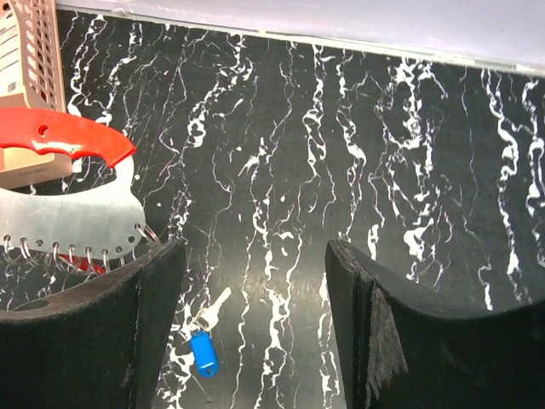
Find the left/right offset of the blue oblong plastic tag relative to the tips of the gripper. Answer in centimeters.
left by 6.3 cm

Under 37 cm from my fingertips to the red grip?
yes

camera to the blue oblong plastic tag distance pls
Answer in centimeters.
36.0 cm

